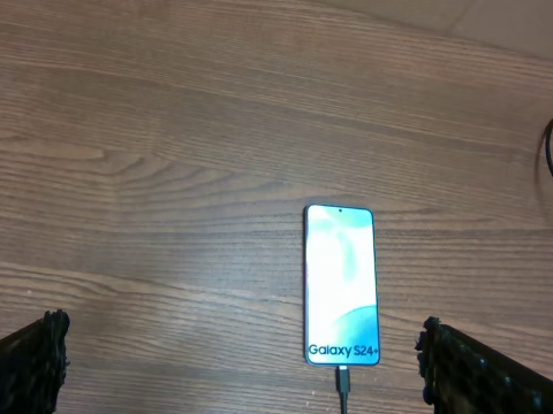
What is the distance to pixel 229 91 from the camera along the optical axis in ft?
1.37

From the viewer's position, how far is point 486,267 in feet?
1.44

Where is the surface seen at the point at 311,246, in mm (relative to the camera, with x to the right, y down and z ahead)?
(34, 40, 382)

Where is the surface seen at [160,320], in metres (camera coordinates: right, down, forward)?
(-0.106, 0.104, 0.334)

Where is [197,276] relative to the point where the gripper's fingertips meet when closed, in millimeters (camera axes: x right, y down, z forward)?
(-67, 33, 258)

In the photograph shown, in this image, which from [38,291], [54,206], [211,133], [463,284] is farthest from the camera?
[463,284]

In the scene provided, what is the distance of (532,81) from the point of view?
0.54 m

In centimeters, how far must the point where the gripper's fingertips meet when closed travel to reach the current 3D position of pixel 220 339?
26.7

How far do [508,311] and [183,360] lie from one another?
35.2 cm

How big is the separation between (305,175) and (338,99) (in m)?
0.11

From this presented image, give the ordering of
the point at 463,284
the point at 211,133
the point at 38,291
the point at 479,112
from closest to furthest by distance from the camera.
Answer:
1. the point at 38,291
2. the point at 211,133
3. the point at 463,284
4. the point at 479,112

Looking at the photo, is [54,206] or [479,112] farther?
[479,112]

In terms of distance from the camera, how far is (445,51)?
516 mm

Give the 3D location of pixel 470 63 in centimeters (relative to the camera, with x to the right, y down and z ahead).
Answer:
(26.0, -19.3, 52.1)

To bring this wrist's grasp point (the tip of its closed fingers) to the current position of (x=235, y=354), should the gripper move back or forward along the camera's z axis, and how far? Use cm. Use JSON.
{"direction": "forward", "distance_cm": 24.8}

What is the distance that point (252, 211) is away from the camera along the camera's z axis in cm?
38.5

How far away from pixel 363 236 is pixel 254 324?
0.476ft

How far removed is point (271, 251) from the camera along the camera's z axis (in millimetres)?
379

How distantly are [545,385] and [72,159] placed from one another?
0.39 m

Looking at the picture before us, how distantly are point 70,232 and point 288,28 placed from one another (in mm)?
345

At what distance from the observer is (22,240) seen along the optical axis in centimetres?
32.2

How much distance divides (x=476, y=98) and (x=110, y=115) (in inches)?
17.84

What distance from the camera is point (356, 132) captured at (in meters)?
0.44

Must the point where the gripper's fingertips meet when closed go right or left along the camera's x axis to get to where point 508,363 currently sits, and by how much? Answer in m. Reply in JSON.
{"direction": "right", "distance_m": 0.051}

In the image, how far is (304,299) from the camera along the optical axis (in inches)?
14.67

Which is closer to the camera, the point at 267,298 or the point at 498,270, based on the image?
the point at 267,298
